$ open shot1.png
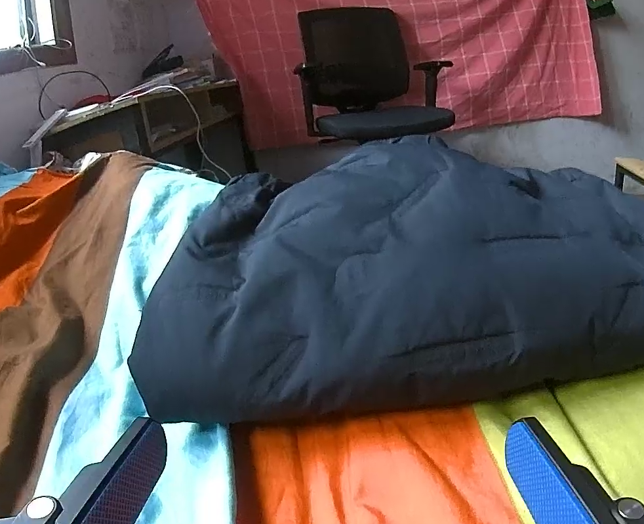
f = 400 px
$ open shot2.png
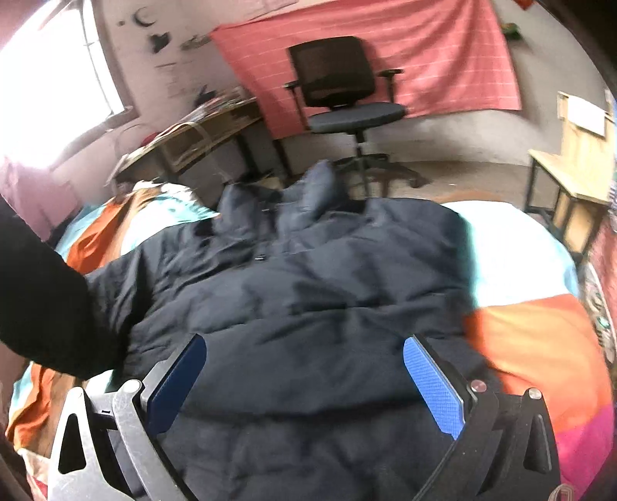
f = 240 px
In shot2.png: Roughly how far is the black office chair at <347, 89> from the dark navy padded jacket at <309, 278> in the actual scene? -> 134.6 cm
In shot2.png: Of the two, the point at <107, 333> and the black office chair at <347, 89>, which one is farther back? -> the black office chair at <347, 89>
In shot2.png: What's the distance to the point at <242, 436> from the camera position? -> 15.8 cm
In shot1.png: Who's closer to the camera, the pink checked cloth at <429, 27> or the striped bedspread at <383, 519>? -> the striped bedspread
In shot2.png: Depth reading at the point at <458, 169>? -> 124.4 cm
